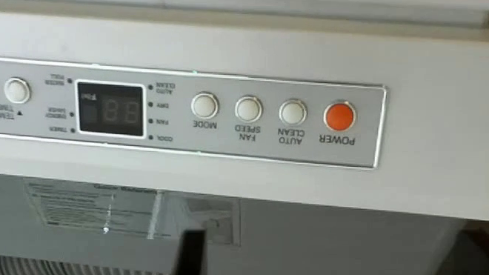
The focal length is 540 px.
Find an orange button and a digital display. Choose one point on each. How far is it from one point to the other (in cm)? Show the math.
Orange button: at (340, 113), depth ≈ 30.7 cm
Digital display: at (110, 101), depth ≈ 32.1 cm
Difference across the image ≈ 13.4 cm
Depth difference = 32.1 - 30.7 = 1.4 cm
Distance = sqrt(difference across the image^2 + depth difference^2) = sqrt(13.4^2 + 1.4^2) = 13.5 cm
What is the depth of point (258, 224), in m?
0.379
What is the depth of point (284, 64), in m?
0.303
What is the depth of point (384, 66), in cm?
29.7
